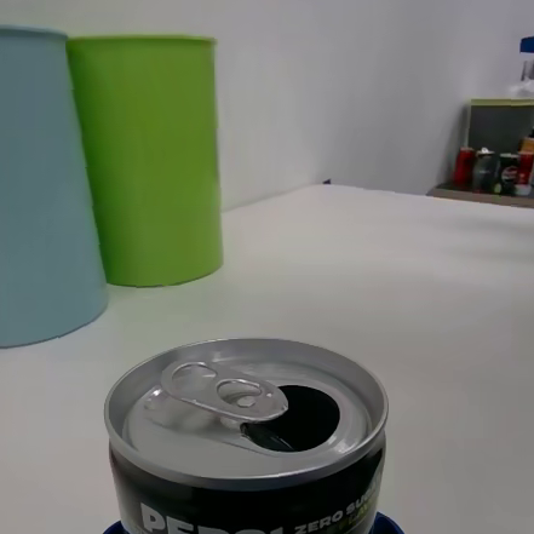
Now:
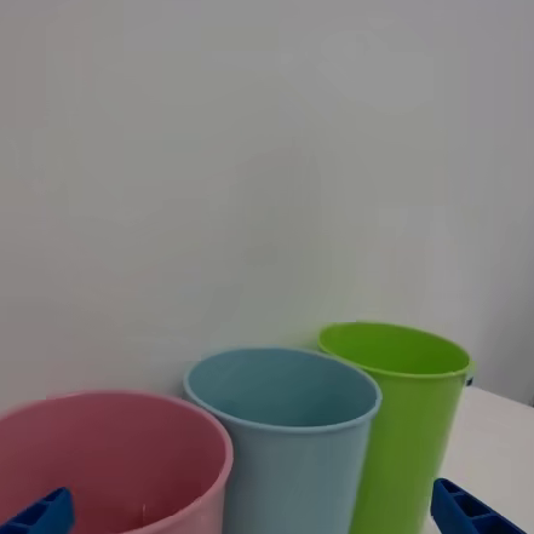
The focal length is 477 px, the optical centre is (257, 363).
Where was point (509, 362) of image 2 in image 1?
[376, 169]
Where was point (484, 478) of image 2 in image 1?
[308, 233]
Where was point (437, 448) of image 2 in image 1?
[196, 147]
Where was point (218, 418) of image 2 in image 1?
out of view
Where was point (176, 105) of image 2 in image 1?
out of view
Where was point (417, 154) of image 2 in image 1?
out of view
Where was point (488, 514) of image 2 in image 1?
on the gripper
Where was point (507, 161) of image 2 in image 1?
out of view
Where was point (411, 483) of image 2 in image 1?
[174, 190]
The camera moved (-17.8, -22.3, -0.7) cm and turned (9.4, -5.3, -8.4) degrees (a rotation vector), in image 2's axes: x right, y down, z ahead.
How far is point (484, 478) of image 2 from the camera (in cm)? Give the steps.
Match in image 1: (308, 233)
Lens distortion: small
Without the rotation = (308, 233) rotated by (-9.4, 5.3, 8.4) degrees = (364, 324)
Shift in y = 324 - 478 = -154 px
Pixels from centre = 324 - 363 = -39 px
Depth = (focal length * move down - pixels from centre * move ahead) / shift = (477 * (-22.3) - (-39) * (-0.7)) / (-154) = (-10637.1 - 27.3) / (-154) = -10664.4 / (-154) = 69.2 cm
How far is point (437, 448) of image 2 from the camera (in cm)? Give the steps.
Match in image 1: (196, 147)
Lens distortion: small
Without the rotation = (196, 147) rotated by (-9.4, 5.3, 8.4) degrees = (267, 233)
Shift in y = 233 - 448 = -215 px
Pixels from centre = 233 - 363 = -130 px
Depth = (focal length * move down - pixels from centre * move ahead) / shift = (477 * (-22.3) - (-130) * (-0.7)) / (-215) = (-10637.1 - 91) / (-215) = -10728.1 / (-215) = 49.9 cm
